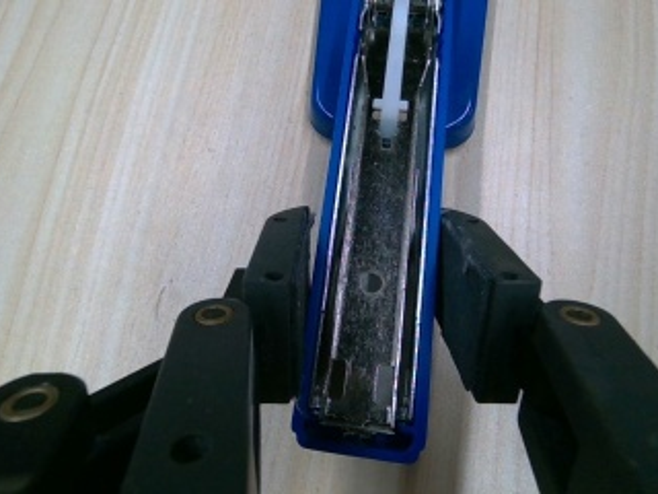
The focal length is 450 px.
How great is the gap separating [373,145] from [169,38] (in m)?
0.104

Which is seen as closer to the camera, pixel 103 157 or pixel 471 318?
pixel 471 318

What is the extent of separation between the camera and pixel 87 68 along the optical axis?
156mm

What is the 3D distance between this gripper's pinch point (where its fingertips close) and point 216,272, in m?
0.050

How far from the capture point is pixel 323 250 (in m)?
0.087

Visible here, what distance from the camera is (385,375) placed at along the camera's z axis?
0.266ft

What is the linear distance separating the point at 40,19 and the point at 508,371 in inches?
7.63

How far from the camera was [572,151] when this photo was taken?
131mm

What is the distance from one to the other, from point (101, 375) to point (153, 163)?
0.065 metres

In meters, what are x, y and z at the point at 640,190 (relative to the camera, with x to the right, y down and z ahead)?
(0.090, -0.016, 0.125)

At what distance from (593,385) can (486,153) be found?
0.092 m

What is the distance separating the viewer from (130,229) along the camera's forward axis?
0.450 ft

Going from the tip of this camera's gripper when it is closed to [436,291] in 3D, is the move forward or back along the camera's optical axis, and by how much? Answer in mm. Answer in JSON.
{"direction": "back", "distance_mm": 22}

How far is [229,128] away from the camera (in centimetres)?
14.4

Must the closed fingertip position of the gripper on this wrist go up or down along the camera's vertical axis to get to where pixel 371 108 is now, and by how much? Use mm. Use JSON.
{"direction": "up", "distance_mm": 32}

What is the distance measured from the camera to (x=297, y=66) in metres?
0.148

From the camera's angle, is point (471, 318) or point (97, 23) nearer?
point (471, 318)

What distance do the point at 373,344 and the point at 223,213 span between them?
0.072m

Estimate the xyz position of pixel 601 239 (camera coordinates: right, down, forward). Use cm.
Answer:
(7.6, -0.2, 12.2)

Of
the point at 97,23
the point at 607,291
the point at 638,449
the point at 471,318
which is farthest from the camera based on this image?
the point at 97,23

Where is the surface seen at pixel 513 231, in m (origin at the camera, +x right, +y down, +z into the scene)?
(0.052, -0.004, 0.125)

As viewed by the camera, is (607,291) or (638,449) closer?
(638,449)

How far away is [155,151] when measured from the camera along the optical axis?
14.4 cm

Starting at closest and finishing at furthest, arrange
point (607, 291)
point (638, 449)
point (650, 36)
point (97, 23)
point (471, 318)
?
1. point (638, 449)
2. point (471, 318)
3. point (607, 291)
4. point (650, 36)
5. point (97, 23)

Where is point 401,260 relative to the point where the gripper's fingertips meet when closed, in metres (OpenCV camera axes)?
(0.001, 0.001, -0.024)

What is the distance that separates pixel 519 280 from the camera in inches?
2.72

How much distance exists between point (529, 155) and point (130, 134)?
0.413ft
